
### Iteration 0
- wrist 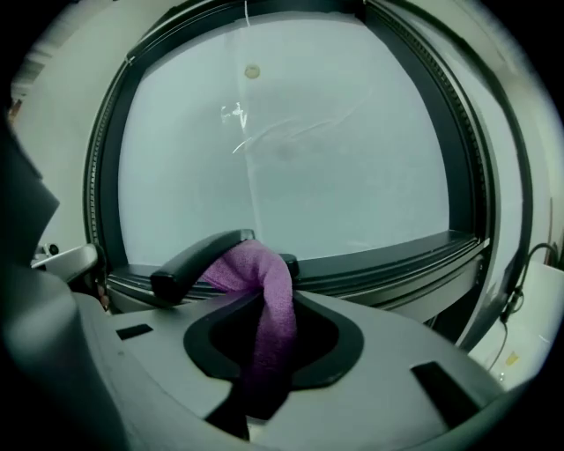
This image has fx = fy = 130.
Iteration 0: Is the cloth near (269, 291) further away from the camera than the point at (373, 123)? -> no

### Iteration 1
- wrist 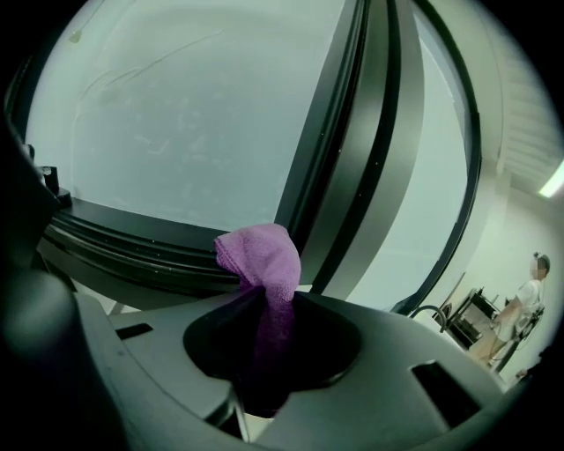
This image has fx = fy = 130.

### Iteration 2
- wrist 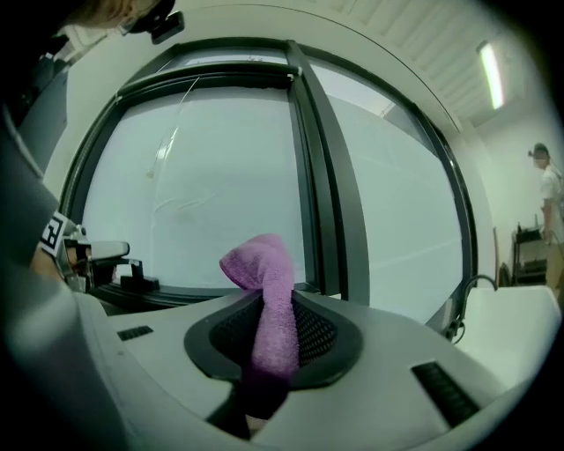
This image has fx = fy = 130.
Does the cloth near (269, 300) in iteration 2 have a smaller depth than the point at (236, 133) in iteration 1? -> yes
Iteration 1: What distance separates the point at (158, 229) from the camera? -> 0.148 m
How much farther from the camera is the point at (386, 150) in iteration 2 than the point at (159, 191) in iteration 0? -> 0.270 m
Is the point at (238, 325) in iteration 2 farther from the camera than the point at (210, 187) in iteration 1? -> no
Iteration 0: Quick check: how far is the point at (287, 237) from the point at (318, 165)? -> 0.115 m
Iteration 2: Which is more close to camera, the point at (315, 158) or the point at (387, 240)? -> the point at (315, 158)
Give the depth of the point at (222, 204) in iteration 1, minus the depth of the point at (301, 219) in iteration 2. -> -0.165 m
